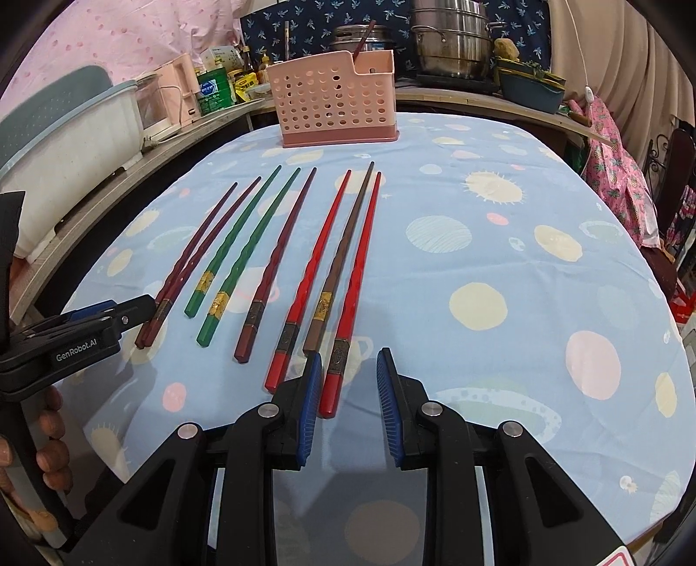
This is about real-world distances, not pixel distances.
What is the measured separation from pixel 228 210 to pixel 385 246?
6.91 inches

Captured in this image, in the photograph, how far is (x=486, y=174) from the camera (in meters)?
0.248

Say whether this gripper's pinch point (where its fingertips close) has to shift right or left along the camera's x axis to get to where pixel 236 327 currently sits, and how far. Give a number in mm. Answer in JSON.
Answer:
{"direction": "left", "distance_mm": 71}

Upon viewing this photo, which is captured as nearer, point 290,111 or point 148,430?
point 148,430

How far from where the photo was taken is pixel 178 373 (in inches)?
5.35

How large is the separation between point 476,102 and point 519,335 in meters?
0.674

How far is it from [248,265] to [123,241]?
10.29 inches

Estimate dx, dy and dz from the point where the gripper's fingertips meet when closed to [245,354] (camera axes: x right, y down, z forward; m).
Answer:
(-0.058, -0.003, 0.008)

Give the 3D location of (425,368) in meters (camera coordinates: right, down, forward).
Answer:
(0.037, 0.037, 0.123)

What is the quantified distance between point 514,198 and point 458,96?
0.564m

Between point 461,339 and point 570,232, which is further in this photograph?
point 570,232

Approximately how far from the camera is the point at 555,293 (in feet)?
0.454

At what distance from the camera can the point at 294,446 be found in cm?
6.6

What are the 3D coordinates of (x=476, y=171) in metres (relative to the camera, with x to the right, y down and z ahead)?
(0.140, -0.133, 0.253)

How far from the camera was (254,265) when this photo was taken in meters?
0.191

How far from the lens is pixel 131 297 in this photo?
191 millimetres

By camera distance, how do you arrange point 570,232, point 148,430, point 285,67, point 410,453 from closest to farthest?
1. point 410,453
2. point 148,430
3. point 570,232
4. point 285,67

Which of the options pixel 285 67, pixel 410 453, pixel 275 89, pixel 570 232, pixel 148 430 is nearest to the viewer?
pixel 410 453

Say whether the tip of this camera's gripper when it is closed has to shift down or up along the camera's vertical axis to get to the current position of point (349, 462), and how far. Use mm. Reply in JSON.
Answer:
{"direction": "down", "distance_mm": 35}

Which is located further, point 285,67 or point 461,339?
point 285,67

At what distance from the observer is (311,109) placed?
328 millimetres

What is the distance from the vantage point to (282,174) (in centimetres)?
29.9

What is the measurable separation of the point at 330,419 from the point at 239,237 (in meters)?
0.174

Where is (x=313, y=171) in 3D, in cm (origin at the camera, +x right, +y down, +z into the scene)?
(-4.1, -13.7, 28.3)

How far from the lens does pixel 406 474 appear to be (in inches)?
3.60

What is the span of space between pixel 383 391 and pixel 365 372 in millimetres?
25

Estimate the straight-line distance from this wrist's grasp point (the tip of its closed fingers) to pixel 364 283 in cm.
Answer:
5.6
